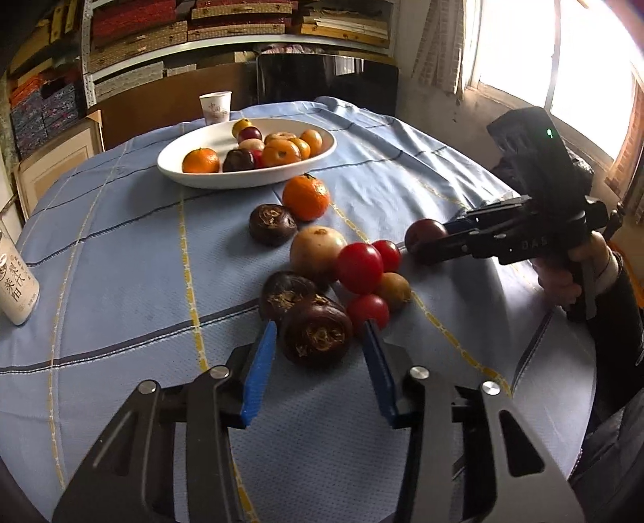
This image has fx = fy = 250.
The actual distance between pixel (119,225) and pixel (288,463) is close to 293 mm.
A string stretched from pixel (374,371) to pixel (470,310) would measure 131 mm.
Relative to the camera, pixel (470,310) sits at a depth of 170 mm.
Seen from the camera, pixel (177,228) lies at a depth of 221 mm.
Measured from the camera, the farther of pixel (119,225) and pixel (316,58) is pixel (316,58).
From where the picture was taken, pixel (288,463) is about 95 mm away.
